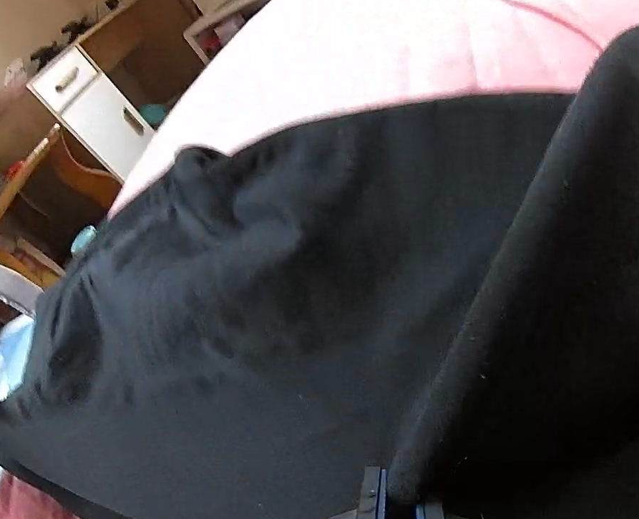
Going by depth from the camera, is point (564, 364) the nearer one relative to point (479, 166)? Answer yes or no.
Yes
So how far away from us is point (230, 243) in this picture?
0.216 meters
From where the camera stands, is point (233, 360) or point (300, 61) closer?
Point (233, 360)
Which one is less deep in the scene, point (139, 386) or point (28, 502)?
Point (139, 386)
